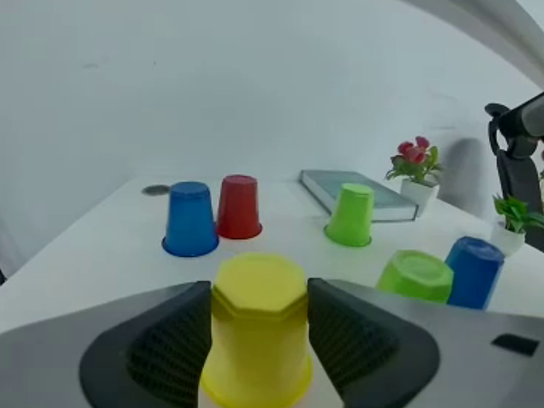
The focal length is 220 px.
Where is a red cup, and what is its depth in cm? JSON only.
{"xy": [238, 216], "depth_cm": 29.5}
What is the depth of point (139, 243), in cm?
26.7
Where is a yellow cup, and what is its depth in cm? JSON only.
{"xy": [255, 321], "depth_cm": 10.2}
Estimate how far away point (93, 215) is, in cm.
32.3
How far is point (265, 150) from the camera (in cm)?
56.5
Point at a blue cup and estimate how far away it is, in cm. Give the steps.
Pixel: (189, 232)
Endpoints: (167, 219), (213, 219)
Size in pixels = 213 − 167 = 46 px
Physical size ≈ 5.4 cm
Distance from the camera = focal length × physical size ÷ size in pixels = 220 × 5.4 ÷ 46 = 25.8 cm
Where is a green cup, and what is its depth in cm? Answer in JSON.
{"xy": [351, 225], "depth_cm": 29.1}
